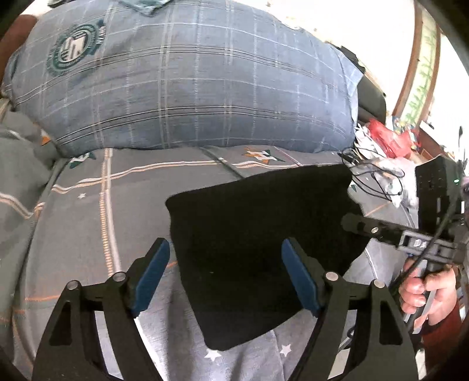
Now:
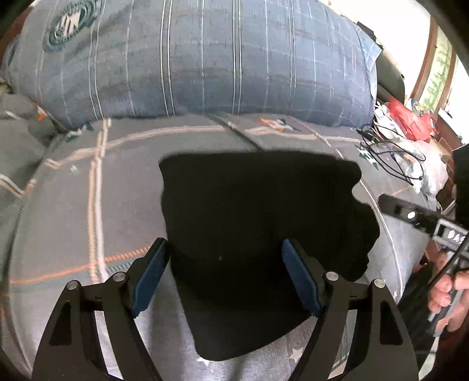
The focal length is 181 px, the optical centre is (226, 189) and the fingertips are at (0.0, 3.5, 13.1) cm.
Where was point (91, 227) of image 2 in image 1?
[107, 251]
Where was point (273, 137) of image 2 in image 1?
[258, 169]
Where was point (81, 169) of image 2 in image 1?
[89, 196]
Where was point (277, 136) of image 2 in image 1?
[262, 167]
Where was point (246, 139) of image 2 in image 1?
[234, 172]
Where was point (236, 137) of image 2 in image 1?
[226, 171]
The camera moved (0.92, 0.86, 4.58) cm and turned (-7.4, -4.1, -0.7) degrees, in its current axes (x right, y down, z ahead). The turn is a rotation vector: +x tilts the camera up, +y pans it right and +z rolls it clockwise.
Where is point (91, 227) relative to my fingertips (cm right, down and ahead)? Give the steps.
Same point in image 1: (107, 251)
Lens distortion: too large to triangulate
Estimated depth ≈ 14.3 cm
Right of the camera ≈ -13.8 cm
Down from the camera ≈ 3.9 cm
From the fingertips = (right, down, depth) − fingertips = (-13.8, 3.9, 14.3) − (0.0, 3.5, 13.1) = (-13.8, 0.4, 1.2) cm
Would the fingertips close on that exact spot? no
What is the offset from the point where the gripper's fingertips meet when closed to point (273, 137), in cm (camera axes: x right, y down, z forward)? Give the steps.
Same point in image 1: (258, 169)
Lens distortion: small
With the camera's turn undone = (258, 169) rotated by (7.4, 4.1, 0.7) degrees = (273, 145)
Parallax in y = 145 − 137 = 8 px, too small to triangulate
Estimated depth ≈ 32.5 cm
Right of the camera ≈ 8.8 cm
Down from the camera ≈ -9.7 cm
From the fingertips = (right, down, depth) − fingertips = (8.8, -9.7, 32.5) − (0.0, 3.5, 13.1) = (8.8, -13.2, 19.4) cm
Would the fingertips close on that exact spot? no
